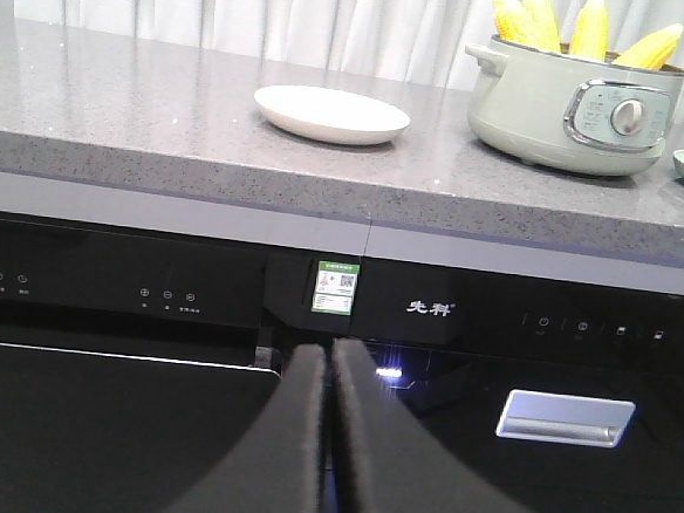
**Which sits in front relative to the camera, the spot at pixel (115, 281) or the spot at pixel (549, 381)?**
the spot at pixel (115, 281)

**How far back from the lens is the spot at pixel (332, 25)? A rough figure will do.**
1102 mm

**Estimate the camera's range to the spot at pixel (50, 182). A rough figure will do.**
559 mm

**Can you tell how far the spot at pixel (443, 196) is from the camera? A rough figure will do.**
584 mm

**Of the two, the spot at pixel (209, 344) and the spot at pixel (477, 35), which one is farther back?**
the spot at pixel (477, 35)

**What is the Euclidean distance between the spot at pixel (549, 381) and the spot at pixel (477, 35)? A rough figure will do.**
700 mm

